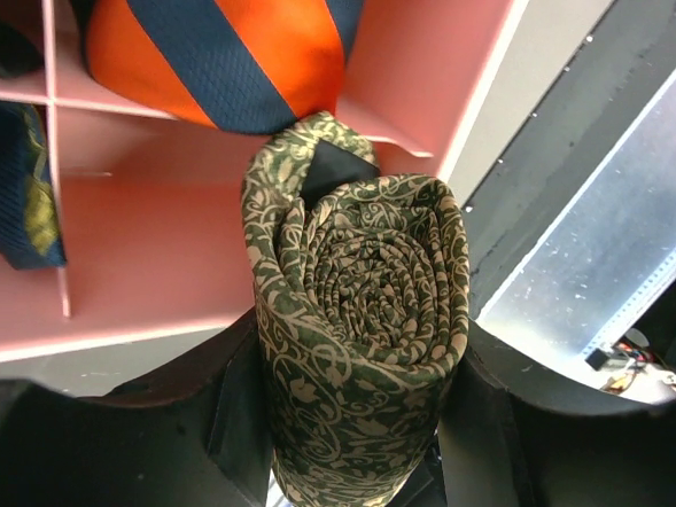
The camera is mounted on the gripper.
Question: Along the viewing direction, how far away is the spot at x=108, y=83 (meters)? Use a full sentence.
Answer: The distance from the camera to the spot at x=108, y=83 is 0.117 m.

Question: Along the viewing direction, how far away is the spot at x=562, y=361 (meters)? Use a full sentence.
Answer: The distance from the camera to the spot at x=562, y=361 is 0.643 m.

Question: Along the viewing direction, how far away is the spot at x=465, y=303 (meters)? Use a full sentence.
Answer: The distance from the camera to the spot at x=465, y=303 is 0.103 m.

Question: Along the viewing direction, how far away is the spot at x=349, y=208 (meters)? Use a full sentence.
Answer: The distance from the camera to the spot at x=349, y=208 is 0.123 m.

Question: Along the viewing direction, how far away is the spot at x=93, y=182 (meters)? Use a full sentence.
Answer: The distance from the camera to the spot at x=93, y=182 is 0.181 m.

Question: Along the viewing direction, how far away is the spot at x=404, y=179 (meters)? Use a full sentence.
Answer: The distance from the camera to the spot at x=404, y=179 is 0.124 m.

